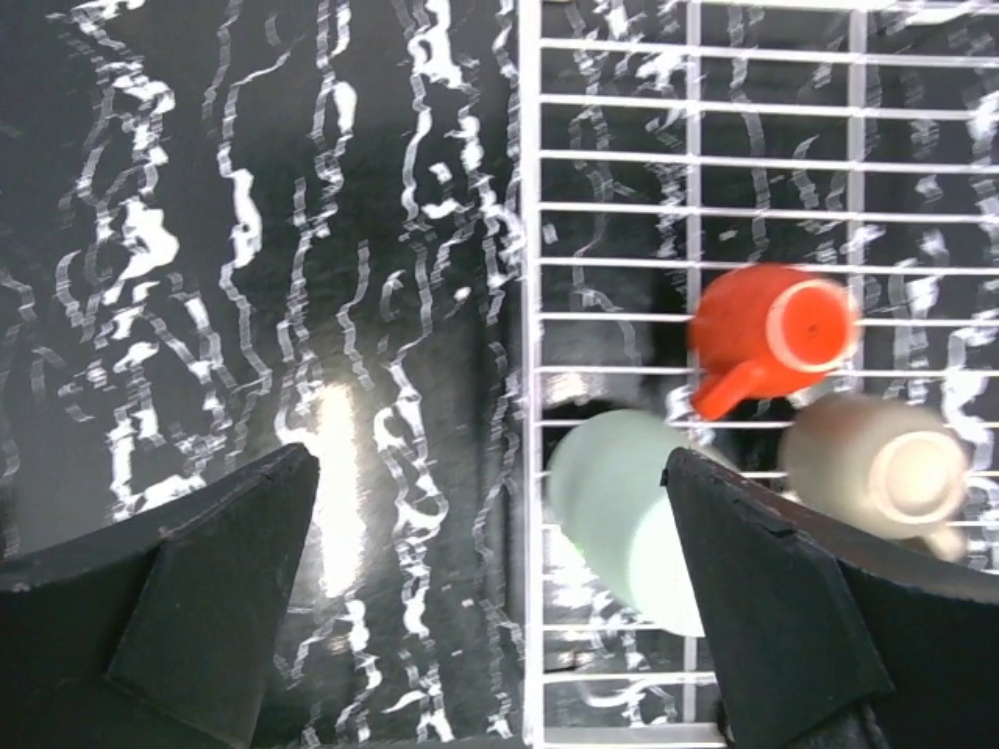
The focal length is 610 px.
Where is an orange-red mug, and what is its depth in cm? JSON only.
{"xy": [771, 326], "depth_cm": 24.8}
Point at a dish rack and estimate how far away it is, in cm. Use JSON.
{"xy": [681, 679], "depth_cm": 35.3}
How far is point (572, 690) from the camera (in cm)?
35.0
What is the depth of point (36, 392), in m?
0.329
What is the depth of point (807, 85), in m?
0.345
